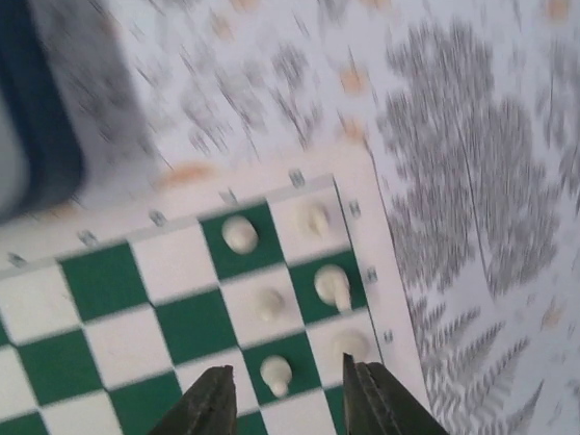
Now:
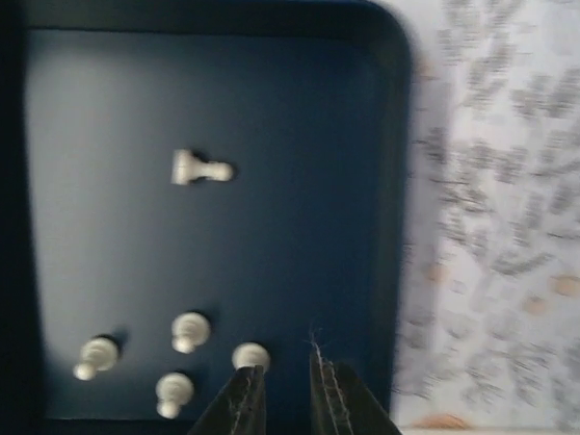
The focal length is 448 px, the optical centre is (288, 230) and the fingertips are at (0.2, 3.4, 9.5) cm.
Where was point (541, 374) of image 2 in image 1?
[258, 95]
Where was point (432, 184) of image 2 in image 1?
out of view
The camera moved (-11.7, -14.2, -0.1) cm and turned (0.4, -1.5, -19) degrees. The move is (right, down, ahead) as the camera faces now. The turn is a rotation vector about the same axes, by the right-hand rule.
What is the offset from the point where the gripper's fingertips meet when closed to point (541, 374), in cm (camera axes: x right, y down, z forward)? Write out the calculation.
Match in image 1: (258, 95)
Lens distortion: small
With the camera's turn undone = (258, 95) rotated by (-0.4, 1.5, 19) degrees = (315, 98)
Parallax in y = 98 - 374 = -276 px
Pixels from centre = 98 - 230 = -132 px
Depth = (focal length * move down - pixels from centre * move ahead) / parallax = (448 * (-14.2) - (-132) * (-0.1)) / (-276) = (-6361.6 - 13.2) / (-276) = -6374.8 / (-276) = 23.1 cm
Right of the camera: about 13.2 cm
Down from the camera: about 7.5 cm
Offset = (right, down, depth) - fingertips = (13.2, 7.5, 23.1) - (0.2, 3.4, 9.5) = (13.0, 4.1, 13.6) cm
Would the fingertips close on that exact spot? no
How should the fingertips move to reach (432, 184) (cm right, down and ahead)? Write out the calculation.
Match in image 1: out of view, so can't triangulate
Estimated depth: about 21.1 cm
Right of the camera = (x - centre x) * depth / focal length = (432 - 288) * 21.1 / 448 = 6.8 cm
Down from the camera = (y - centre y) * depth / focal length = (184 - 230) * 21.1 / 448 = -2.2 cm
Offset = (right, down, depth) - fingertips = (6.8, -2.2, 21.1) - (0.2, 3.4, 9.5) = (6.6, -5.6, 11.6) cm
Would the fingertips close on that exact spot? no
